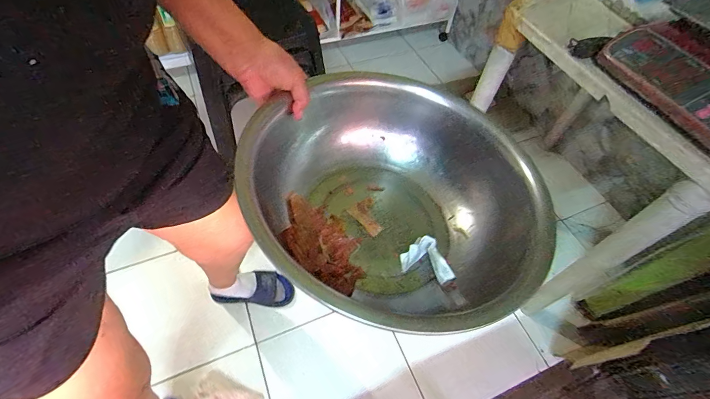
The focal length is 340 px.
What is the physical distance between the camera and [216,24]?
390mm

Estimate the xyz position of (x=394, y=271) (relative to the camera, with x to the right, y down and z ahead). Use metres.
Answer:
(0.054, 0.099, 0.469)

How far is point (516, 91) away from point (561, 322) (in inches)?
43.72

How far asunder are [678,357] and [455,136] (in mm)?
921

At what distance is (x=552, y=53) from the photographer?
0.734 m

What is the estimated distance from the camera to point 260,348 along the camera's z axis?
100.5 cm

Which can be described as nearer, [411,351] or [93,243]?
[93,243]

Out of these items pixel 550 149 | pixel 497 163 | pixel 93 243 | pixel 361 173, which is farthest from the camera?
pixel 550 149

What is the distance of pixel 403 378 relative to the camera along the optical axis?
0.974 metres

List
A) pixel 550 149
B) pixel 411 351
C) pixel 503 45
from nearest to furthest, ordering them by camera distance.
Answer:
pixel 503 45 < pixel 411 351 < pixel 550 149

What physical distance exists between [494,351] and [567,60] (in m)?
0.830

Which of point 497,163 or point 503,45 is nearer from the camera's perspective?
point 497,163

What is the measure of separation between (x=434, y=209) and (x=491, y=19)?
1.301 meters

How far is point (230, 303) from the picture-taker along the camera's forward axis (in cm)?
104.8

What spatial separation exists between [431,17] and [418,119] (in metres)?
1.519

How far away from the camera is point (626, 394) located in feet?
3.262

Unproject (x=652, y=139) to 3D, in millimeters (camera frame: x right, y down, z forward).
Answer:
(542, -109, 622)

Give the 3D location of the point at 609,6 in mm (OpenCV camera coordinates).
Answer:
(607, -461, 815)

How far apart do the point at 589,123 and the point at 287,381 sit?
1.394 m

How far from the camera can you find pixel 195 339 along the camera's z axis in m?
0.994

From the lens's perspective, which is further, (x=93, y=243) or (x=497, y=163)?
(x=497, y=163)

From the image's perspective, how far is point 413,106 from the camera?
530 mm

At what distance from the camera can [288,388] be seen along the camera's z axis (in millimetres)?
962
